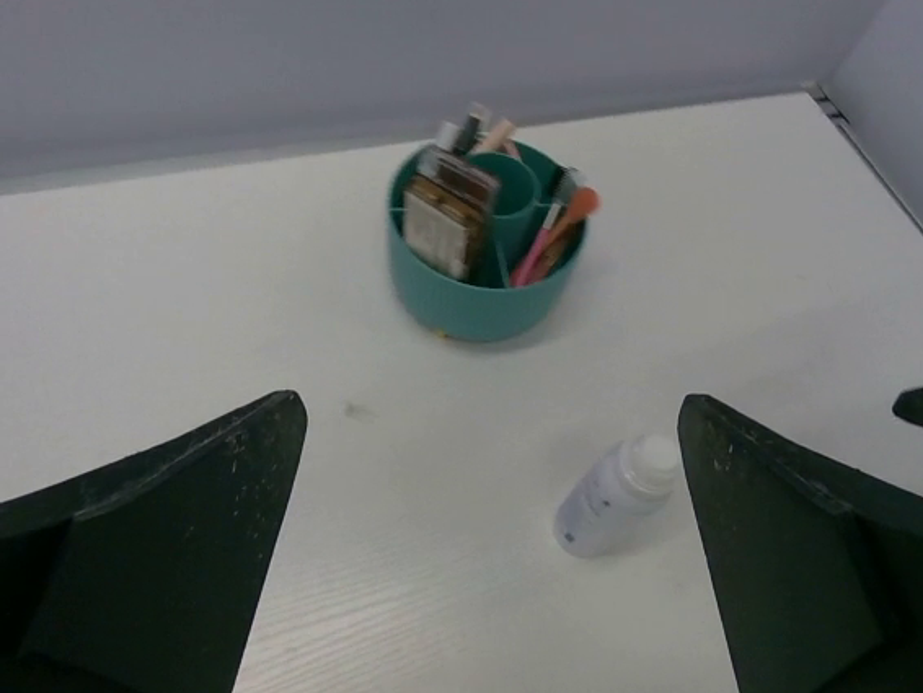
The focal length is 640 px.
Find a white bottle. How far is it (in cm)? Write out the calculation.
Pixel: (628, 485)
Opposite edges: (595, 464), (638, 520)
Size in the image = √((638 - 595)² + (520 - 464)²) = 71 px
True size ≈ 3.8 cm
Depth = focal length × true size / size in the image = 640 × 3.8 / 71 = 34.3 cm
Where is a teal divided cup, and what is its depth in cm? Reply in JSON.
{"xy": [483, 312], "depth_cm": 45.8}
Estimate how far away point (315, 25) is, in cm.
52.1
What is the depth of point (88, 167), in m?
0.543
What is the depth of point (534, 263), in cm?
48.3
